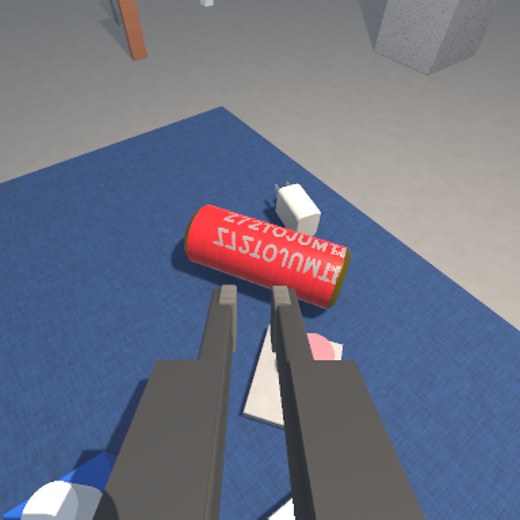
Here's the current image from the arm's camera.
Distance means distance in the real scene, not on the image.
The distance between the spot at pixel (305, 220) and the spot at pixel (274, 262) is 0.07 m.
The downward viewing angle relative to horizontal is 52 deg.
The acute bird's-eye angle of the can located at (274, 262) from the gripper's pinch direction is 23 deg.
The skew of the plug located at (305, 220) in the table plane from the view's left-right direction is 67 deg.
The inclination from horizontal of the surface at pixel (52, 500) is 0 deg.
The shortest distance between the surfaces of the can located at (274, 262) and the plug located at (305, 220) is 0.02 m.
